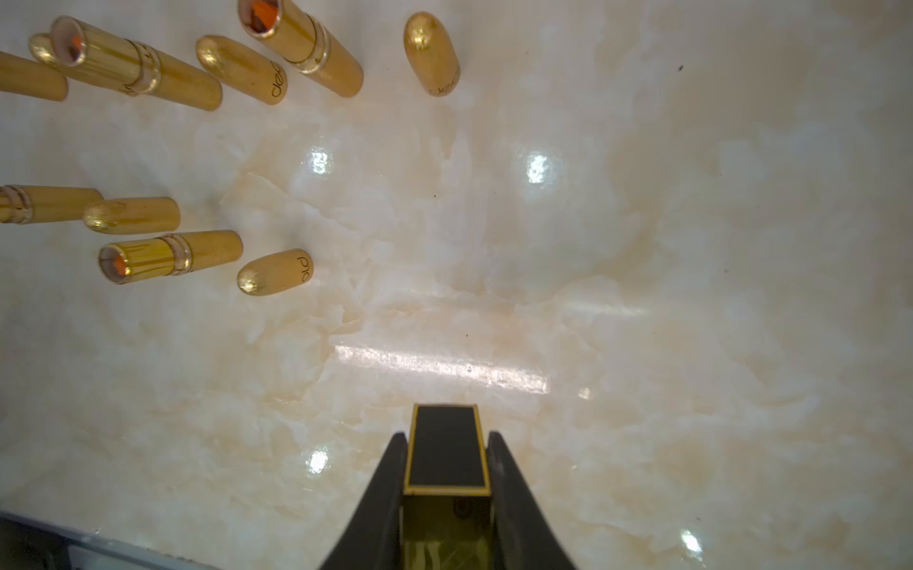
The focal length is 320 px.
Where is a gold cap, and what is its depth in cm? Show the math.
Pixel: (426, 38)
Edges: (409, 62), (452, 45)
Apparent span = √((452 - 409)² + (62 - 45)²) = 46 px
Actual span ≈ 1.8 cm
Depth = focal length · actual span / apparent span = 320 · 1.8 / 46 = 12.5 cm
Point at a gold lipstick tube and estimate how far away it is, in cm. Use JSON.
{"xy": [176, 254], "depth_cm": 15.2}
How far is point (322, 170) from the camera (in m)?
0.173
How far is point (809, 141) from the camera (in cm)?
13.1
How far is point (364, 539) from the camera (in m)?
0.061
